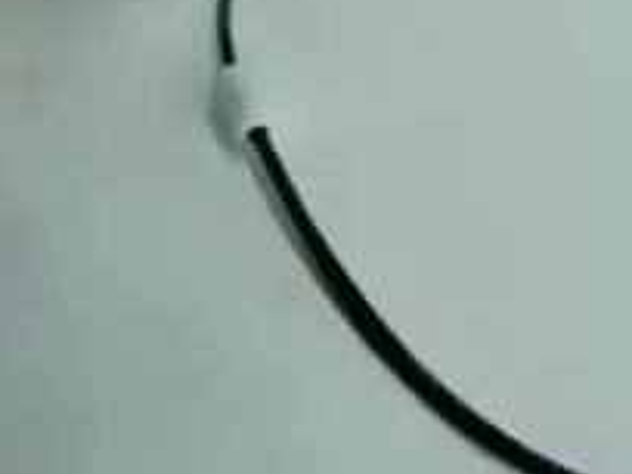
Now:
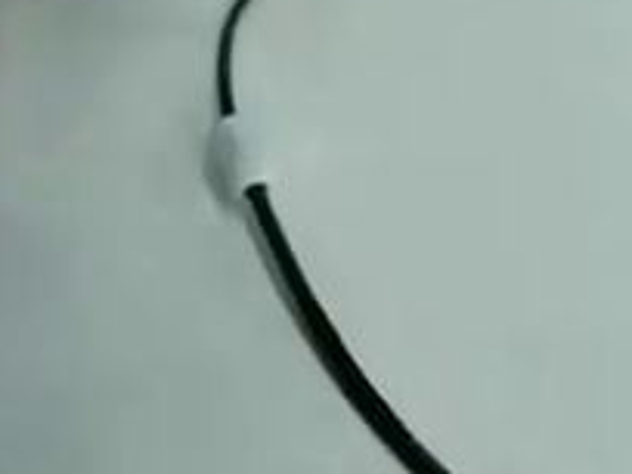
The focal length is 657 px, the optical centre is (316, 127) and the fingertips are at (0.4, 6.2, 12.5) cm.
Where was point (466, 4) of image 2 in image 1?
out of view
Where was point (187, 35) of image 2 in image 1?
out of view
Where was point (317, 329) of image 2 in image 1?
[322, 262]
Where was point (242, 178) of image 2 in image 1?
[244, 123]
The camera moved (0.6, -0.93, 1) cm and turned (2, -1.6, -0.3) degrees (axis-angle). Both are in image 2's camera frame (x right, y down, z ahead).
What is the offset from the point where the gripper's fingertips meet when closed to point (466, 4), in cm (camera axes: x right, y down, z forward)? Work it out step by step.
Match in image 1: out of view, so can't triangulate
Depth ≈ 34.7 cm
Right of the camera ≈ 8.2 cm
Down from the camera ≈ -6.7 cm
Offset = (right, down, depth) - fingertips = (8.2, -6.7, 34.7) - (0.4, 6.2, 12.5) = (7.8, -12.9, 22.2) cm
Between the fingers? no
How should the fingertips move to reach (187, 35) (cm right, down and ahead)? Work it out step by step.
Match in image 1: out of view, so can't triangulate
Depth ≈ 31.9 cm
Right of the camera ≈ -6.4 cm
Down from the camera ≈ -4.6 cm
Offset = (right, down, depth) - fingertips = (-6.4, -4.6, 31.9) - (0.4, 6.2, 12.5) = (-6.8, -10.8, 19.4) cm
Between the fingers? no
